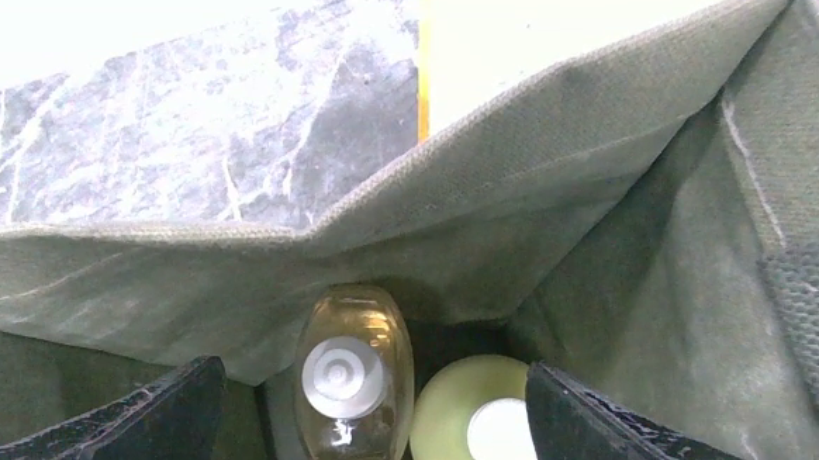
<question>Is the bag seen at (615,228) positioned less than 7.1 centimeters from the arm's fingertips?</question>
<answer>No</answer>
